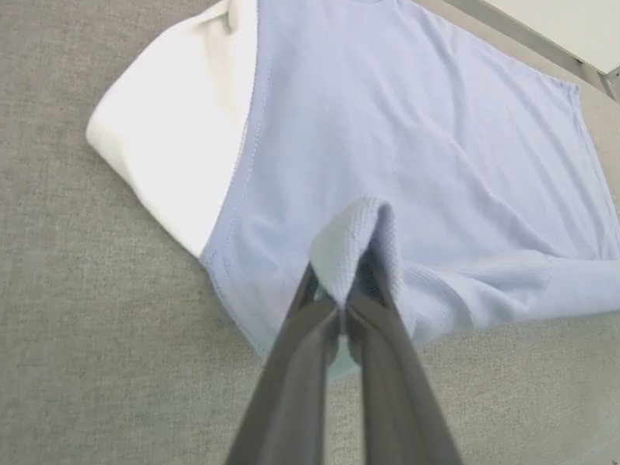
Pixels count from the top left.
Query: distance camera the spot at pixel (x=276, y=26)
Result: 24.8 centimetres
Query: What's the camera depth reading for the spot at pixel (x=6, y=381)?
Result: 14.8 centimetres
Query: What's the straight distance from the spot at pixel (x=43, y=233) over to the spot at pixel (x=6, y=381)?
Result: 5.9 centimetres
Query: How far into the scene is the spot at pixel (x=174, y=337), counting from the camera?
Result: 17.8 centimetres
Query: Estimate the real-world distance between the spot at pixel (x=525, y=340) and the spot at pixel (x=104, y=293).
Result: 28.6 centimetres
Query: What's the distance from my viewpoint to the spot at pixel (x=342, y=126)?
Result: 25.1 centimetres
